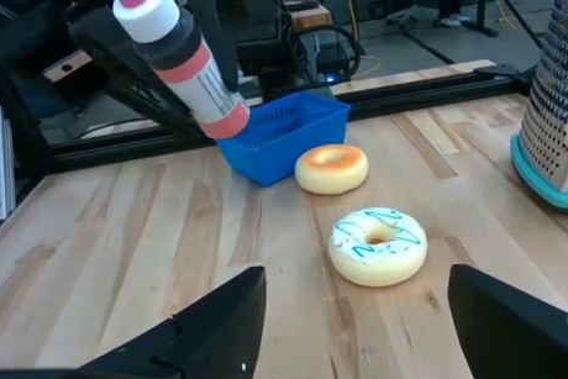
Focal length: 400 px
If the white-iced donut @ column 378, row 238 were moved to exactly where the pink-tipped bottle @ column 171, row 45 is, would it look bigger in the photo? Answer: Yes
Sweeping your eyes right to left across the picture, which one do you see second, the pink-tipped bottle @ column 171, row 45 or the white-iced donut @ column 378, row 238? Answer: The pink-tipped bottle
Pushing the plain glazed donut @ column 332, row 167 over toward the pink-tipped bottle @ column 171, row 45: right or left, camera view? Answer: Left
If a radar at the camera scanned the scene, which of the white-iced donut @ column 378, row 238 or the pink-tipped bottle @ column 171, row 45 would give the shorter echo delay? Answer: The pink-tipped bottle
